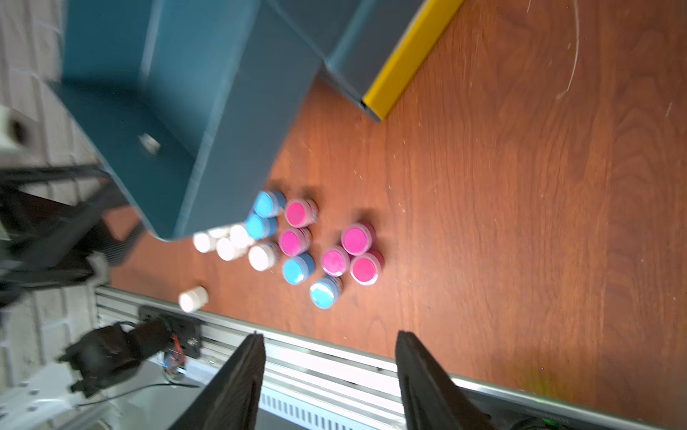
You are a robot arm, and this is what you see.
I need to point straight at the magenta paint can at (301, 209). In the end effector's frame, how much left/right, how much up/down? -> 1.7 in to the left; 1.9 in down
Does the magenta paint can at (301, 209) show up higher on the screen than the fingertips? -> yes
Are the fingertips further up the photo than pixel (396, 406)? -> yes
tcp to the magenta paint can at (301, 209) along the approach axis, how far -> ~8.5 in
